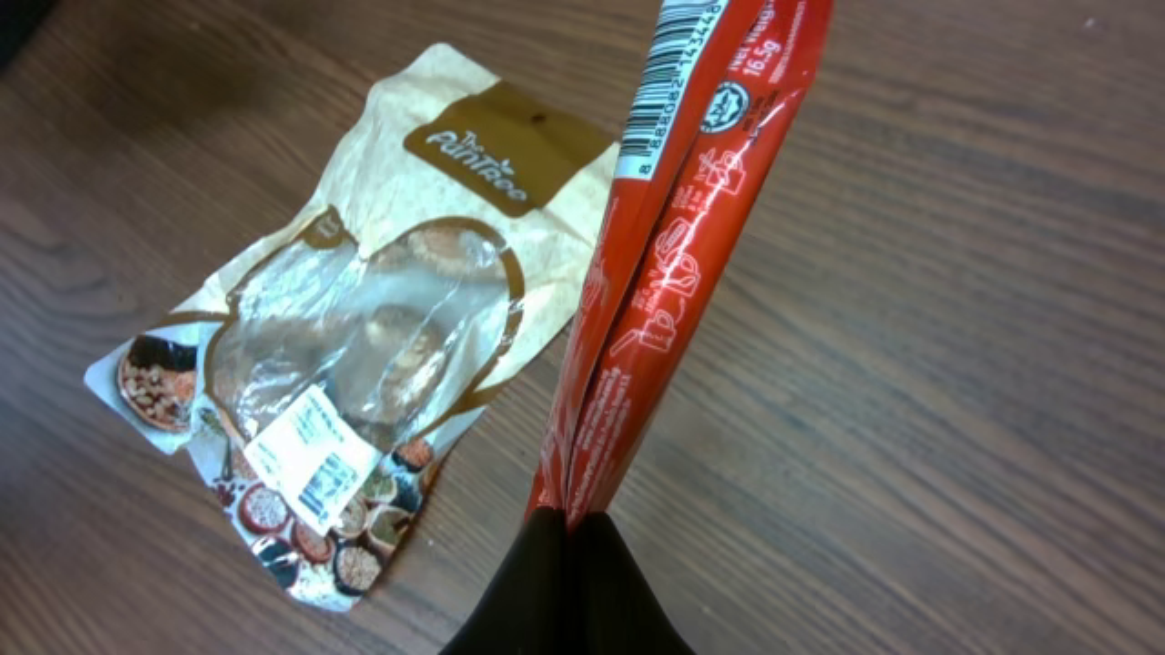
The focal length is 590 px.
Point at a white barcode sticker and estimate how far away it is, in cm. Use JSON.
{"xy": [314, 461], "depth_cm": 22.4}
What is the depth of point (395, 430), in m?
0.229
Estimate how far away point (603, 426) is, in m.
0.087
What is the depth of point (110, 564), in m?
0.265
